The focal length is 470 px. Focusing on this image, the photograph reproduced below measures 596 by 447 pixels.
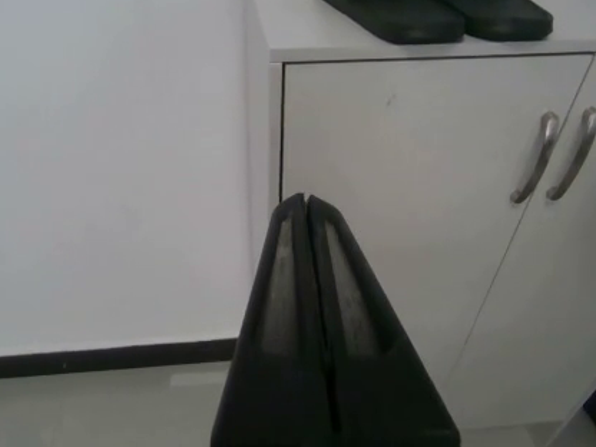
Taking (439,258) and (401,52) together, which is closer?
(401,52)

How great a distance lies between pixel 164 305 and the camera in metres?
0.944

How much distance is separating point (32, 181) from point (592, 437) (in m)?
1.260

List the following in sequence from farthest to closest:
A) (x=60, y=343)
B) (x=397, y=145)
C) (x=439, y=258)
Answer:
1. (x=60, y=343)
2. (x=439, y=258)
3. (x=397, y=145)

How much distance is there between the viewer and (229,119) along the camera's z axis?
72.5 cm

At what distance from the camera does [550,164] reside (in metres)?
0.496

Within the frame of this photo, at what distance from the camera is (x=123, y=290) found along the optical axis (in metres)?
0.900

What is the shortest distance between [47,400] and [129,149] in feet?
2.042

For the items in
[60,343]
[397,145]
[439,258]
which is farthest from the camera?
[60,343]

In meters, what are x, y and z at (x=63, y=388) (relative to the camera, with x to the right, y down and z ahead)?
(-0.519, 0.366, 0.986)

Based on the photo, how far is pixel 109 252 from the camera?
0.838 metres

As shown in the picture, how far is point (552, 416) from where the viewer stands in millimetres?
907

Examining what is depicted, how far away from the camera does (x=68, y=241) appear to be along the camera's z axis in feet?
2.647

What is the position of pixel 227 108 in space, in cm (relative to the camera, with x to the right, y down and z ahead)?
(-11.1, -17.7, 71.3)

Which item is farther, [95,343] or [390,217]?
[95,343]

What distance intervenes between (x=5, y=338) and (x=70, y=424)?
228 mm

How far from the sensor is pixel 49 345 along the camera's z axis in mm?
959

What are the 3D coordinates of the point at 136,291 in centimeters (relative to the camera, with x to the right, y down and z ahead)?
(-32.2, 13.6, 90.6)

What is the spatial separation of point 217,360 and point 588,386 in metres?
0.732

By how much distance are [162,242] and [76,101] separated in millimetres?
291

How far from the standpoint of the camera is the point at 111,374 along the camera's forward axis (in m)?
1.019

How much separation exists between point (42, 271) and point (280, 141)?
651 mm

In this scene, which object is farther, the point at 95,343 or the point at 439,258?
the point at 95,343
